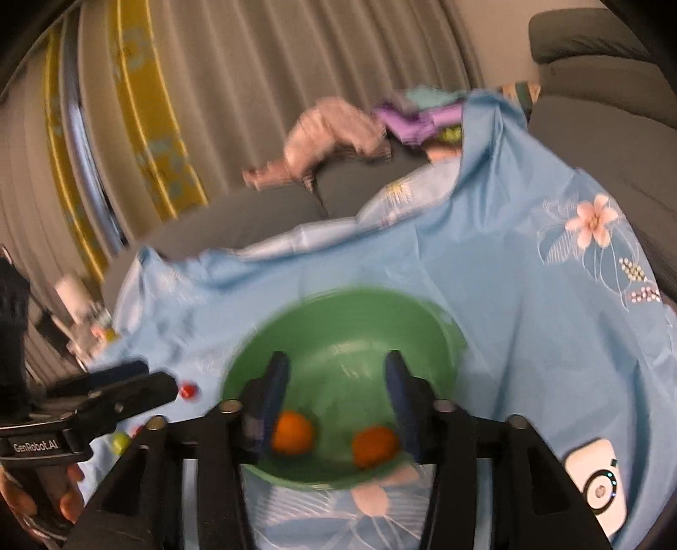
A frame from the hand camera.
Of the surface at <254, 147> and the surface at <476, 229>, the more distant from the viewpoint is the surface at <254, 147>.
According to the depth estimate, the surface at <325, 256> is 54.9 cm from the camera.
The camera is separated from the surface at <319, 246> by 55.7 cm.
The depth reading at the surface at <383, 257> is 42.0 cm.
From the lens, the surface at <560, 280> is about 28.9 cm away.
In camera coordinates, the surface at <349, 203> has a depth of 55.4 cm.
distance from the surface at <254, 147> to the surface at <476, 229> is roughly 85.4 cm
